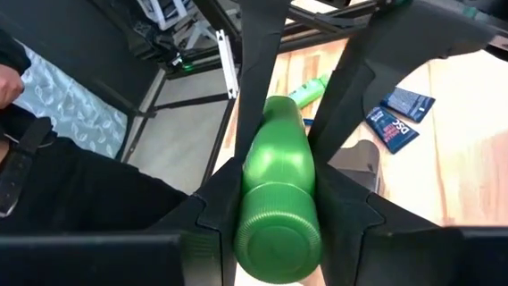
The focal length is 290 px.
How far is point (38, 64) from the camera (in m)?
1.870
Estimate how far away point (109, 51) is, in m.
2.324
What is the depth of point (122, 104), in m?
2.389
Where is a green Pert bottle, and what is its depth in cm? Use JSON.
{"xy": [278, 237], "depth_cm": 6.8}
